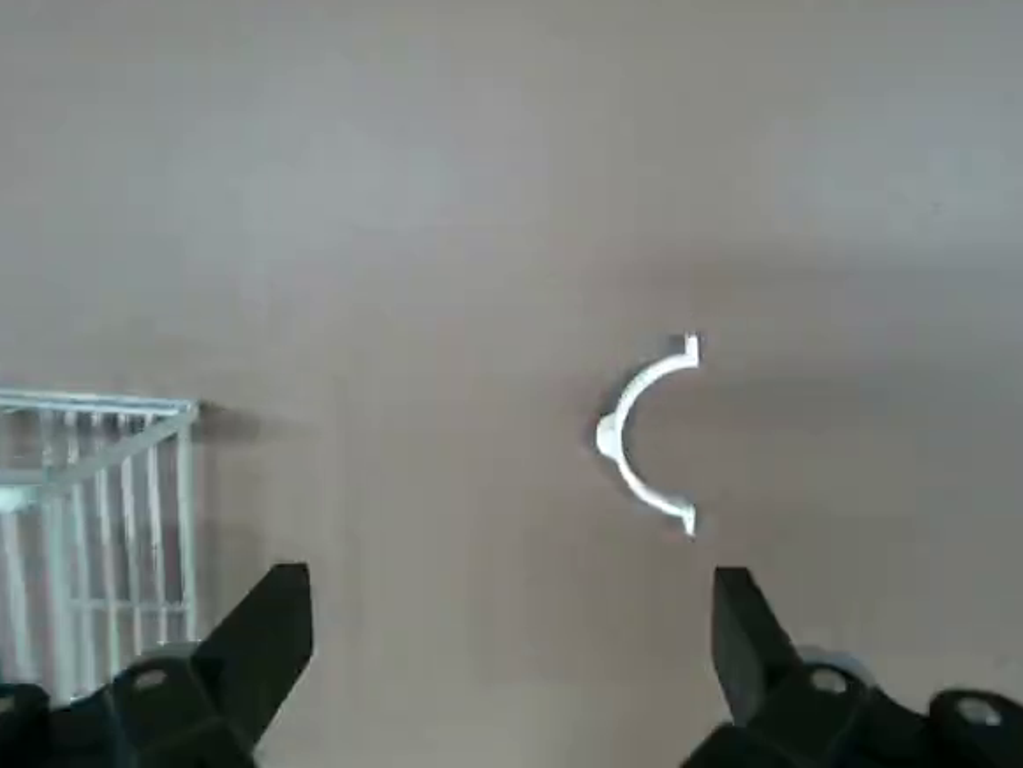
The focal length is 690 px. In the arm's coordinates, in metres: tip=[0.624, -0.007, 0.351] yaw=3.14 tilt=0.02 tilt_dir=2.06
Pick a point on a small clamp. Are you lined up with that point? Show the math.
Small clamp: pixel (611, 435)
Going straight down, the gripper lands at: (544, 354)
Error right in the picture ≈ 0.049 m
Error up in the picture ≈ -0.062 m
Picture right, in the arm's axes = (cos(yaw), sin(yaw)) = (cos(3.14), sin(3.14)) = (-1.000, 0.002)
Picture up, in the arm's axes = (-sin(yaw), cos(yaw)) = (-0.002, -1.000)
Move = error right * picture right + error up * picture up = 0.049 * (-1.000, 0.002) + (-0.062) * (-0.002, -1.000) = (-0.049, 0.062) m
Goal = tip + move = (0.624, -0.007) + (-0.049, 0.062) = (0.575, 0.055) m
Length of the move = sqrt((-0.049)^2 + 0.062^2) = 0.079 m
Lined up (within 0.02 m)? 0.079 >= 0.02, so no
